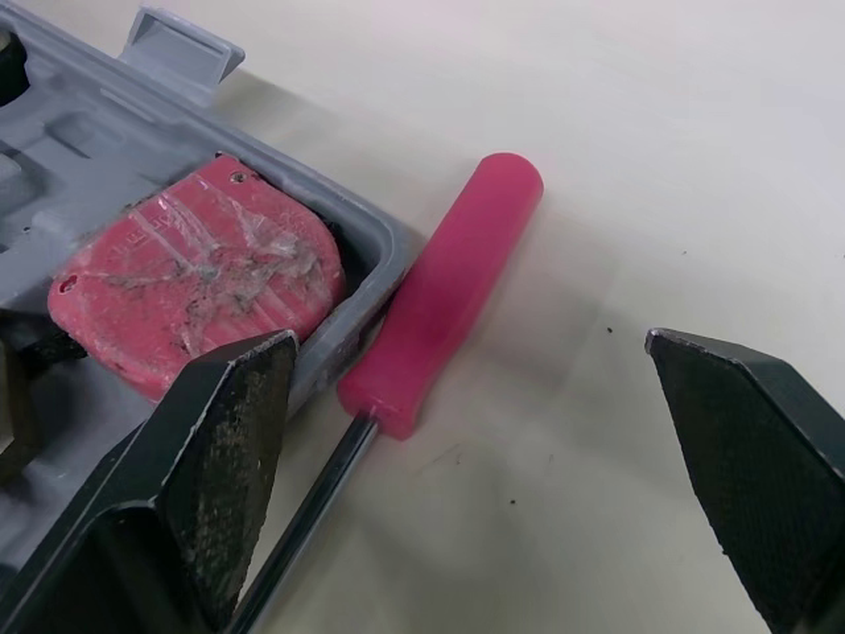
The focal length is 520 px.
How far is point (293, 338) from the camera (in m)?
0.11
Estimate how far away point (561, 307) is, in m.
0.15
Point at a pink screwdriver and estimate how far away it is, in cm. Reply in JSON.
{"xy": [444, 311], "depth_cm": 12.9}
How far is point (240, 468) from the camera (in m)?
0.07
